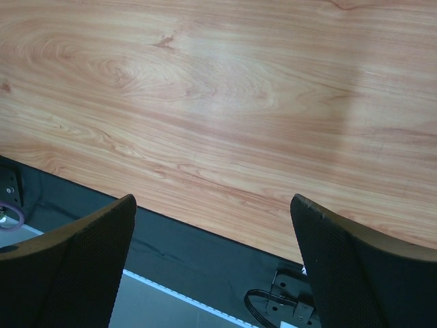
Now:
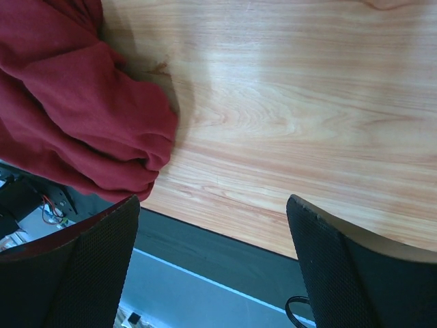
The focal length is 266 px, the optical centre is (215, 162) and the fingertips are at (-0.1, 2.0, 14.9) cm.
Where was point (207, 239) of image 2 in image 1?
[169, 230]
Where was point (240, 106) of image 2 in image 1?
[229, 80]
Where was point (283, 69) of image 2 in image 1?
[271, 49]
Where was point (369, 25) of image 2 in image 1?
[335, 19]
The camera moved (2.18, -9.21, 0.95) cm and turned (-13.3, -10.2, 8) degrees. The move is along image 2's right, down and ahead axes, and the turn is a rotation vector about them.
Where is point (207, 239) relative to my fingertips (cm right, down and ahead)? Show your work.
Same point in image 1: (169, 230)
Lens distortion: small
With the camera's turn undone = (169, 230) rotated by (13.3, 10.2, -8) degrees = (223, 169)
Shift in y = 169 - 239 = -70 px
Pixels from centre = 169 - 162 = 7 px
Depth = (focal length × move down - pixels from centre × move ahead) / shift = (266 × (-9.21) - 7 × 0.95) / (-70) = (-2449.86 - 6.65) / (-70) = -2456.51 / (-70) = 35.1 cm
Right of the camera = (x - centre x) × depth / focal length = (207 - 215) × 35.1 / 266 = -1.1 cm
Down from the camera = (y - centre y) × depth / focal length = (239 - 162) × 35.1 / 266 = 10.2 cm
From the fingertips = (right, down, depth) - fingertips = (-1.1, 10.2, 35.1) - (-0.1, 2.0, 14.9) = (-1.0, 8.2, 20.2) cm
Is that point where the fingertips would close? no
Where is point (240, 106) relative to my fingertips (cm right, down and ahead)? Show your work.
Same point in image 1: (229, 80)
Lens distortion: small
With the camera's turn undone = (229, 80) rotated by (13.3, 10.2, -8) degrees = (264, -2)
Shift in y = -2 - 106 = -108 px
Pixels from centre = -2 - 162 = -164 px
Depth = (focal length × move down - pixels from centre × move ahead) / shift = (266 × (-9.21) - (-164) × 0.95) / (-108) = (-2449.86 - (-155.8)) / (-108) = -2294.06 / (-108) = 21.2 cm
Right of the camera = (x - centre x) × depth / focal length = (240 - 215) × 21.2 / 266 = 2.0 cm
Down from the camera = (y - centre y) × depth / focal length = (106 - 162) × 21.2 / 266 = -4.5 cm
From the fingertips = (right, down, depth) - fingertips = (2.0, -4.5, 21.2) - (-0.1, 2.0, 14.9) = (2.1, -6.5, 6.3) cm
Is that point where the fingertips would close? no
